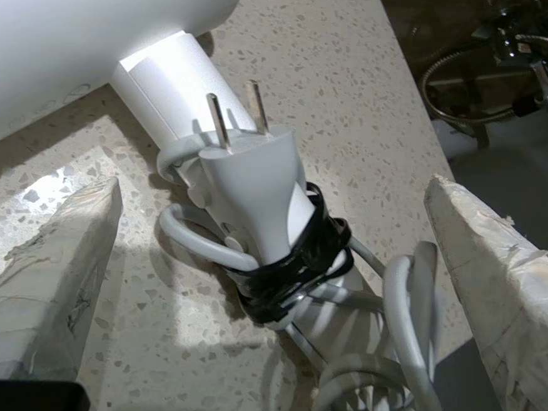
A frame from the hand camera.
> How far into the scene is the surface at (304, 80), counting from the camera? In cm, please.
22.0 centimetres
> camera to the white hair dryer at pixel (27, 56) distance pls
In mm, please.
106 millimetres
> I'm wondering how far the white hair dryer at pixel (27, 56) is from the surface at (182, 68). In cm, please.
4.7 centimetres
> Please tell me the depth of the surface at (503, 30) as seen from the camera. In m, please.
0.506 metres
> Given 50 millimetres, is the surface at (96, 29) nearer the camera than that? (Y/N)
N
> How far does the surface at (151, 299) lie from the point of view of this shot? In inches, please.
5.9 inches
